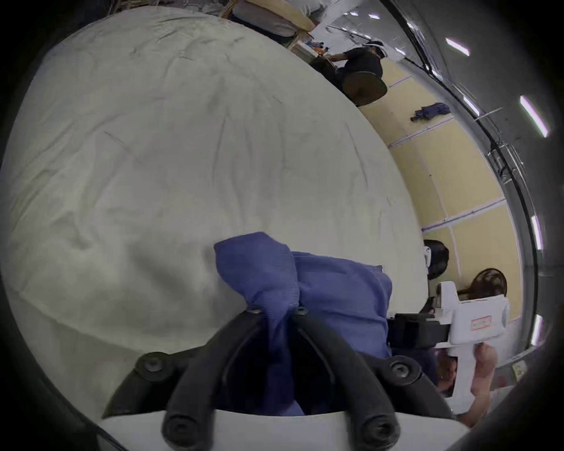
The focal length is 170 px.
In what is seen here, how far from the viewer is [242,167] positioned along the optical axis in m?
0.14

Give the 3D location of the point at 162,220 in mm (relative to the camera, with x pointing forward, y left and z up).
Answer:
(94, 81, 4)

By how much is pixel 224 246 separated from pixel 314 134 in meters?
0.24

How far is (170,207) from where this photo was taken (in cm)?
9.9

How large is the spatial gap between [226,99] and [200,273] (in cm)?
19.3

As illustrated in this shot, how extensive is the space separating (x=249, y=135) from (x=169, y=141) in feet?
0.28

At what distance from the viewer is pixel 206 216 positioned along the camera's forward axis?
114mm

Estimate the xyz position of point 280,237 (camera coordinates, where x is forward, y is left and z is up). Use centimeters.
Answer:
(14.9, 0.2, -1.0)

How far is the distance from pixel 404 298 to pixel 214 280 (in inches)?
17.64

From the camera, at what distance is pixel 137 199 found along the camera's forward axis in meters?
0.09

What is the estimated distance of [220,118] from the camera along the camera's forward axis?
0.474 ft

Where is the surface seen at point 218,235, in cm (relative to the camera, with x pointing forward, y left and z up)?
(11.6, 4.6, -0.7)

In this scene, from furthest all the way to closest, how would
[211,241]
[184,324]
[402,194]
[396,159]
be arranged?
[396,159], [402,194], [211,241], [184,324]

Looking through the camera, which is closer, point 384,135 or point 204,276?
point 204,276

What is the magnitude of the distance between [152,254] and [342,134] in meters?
0.44

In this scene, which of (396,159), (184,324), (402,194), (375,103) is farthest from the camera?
(375,103)

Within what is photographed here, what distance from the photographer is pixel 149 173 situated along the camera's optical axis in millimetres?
93

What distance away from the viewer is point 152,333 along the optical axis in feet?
0.23

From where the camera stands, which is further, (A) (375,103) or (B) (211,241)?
(A) (375,103)

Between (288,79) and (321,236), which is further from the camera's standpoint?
(288,79)

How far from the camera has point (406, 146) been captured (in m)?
1.33

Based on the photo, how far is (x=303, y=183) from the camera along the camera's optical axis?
19.3cm

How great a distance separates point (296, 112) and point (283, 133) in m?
0.09
